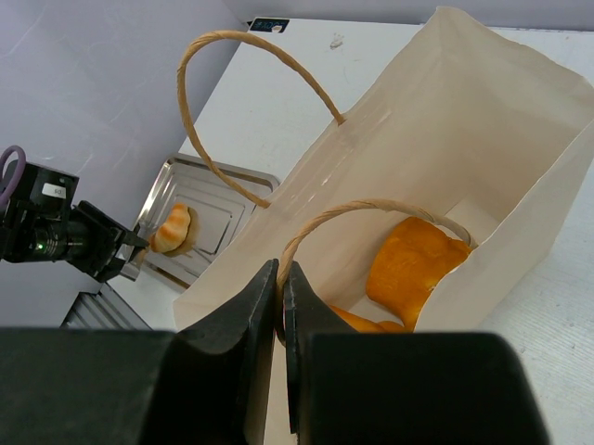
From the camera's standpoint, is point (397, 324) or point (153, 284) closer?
point (397, 324)

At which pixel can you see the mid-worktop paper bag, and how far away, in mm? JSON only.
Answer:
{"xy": [445, 120], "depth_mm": 301}

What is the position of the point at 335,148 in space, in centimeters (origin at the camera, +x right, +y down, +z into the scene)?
(2.5, -5.2, 23.8)

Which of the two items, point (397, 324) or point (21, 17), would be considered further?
point (21, 17)

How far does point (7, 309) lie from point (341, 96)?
77.7 centimetres

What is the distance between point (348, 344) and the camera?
0.035 meters

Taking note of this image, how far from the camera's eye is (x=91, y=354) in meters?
0.033

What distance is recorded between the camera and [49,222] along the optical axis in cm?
44.9

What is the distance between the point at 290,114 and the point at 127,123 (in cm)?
35.5

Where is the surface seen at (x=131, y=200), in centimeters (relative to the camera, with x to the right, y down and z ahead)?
(-38.0, -6.3, 82.9)

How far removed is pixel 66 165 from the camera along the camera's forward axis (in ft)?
2.307

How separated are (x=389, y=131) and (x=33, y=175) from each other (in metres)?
0.411

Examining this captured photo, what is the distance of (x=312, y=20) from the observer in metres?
0.744

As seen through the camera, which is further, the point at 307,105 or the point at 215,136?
the point at 215,136

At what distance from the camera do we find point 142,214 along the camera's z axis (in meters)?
0.805

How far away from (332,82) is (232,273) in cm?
52.5

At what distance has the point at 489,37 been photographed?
0.216 metres

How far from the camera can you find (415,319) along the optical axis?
370 mm
